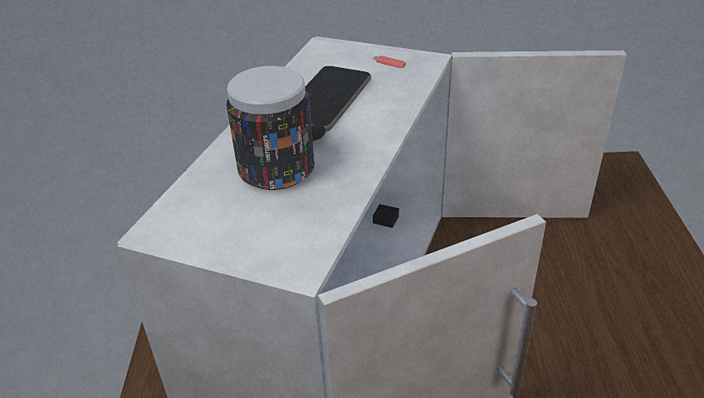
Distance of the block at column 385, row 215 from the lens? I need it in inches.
43.9 inches
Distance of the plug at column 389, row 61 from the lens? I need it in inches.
37.0 inches
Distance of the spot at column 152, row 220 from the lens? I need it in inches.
27.3 inches
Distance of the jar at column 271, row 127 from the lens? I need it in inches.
26.5 inches
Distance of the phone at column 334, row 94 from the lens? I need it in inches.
34.2 inches
